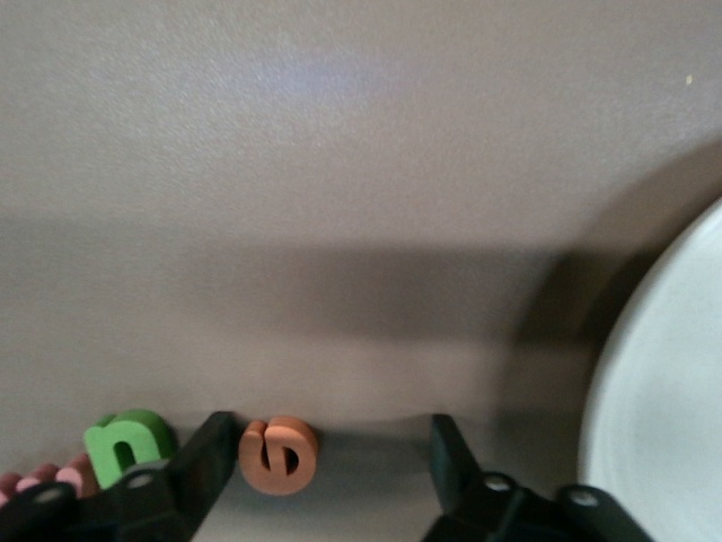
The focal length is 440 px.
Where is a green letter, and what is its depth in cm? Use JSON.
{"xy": [133, 437], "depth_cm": 14.2}
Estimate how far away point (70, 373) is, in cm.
14.7
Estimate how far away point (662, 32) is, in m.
0.127
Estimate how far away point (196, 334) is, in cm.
14.4
